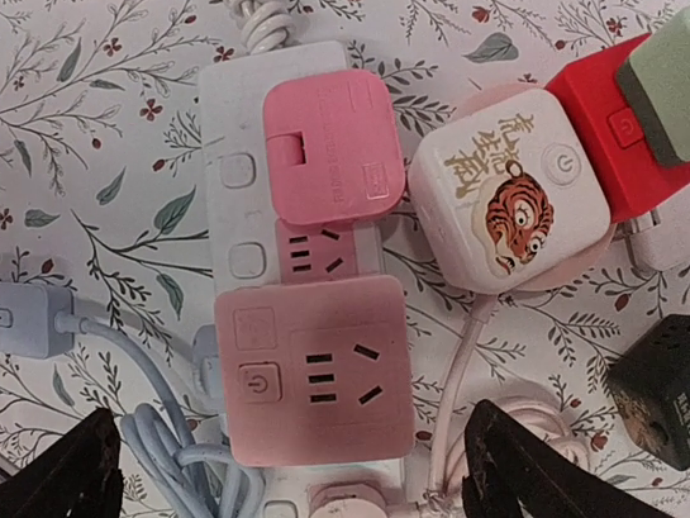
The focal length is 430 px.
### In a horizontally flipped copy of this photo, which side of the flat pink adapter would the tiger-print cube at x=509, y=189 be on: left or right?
Left.

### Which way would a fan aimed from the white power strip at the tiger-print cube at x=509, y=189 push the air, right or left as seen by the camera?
Right.

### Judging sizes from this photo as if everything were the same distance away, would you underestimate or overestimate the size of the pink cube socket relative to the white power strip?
Overestimate.

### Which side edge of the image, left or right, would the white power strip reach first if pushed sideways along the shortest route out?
Left.

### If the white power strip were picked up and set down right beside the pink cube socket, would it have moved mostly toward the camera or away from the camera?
Toward the camera.

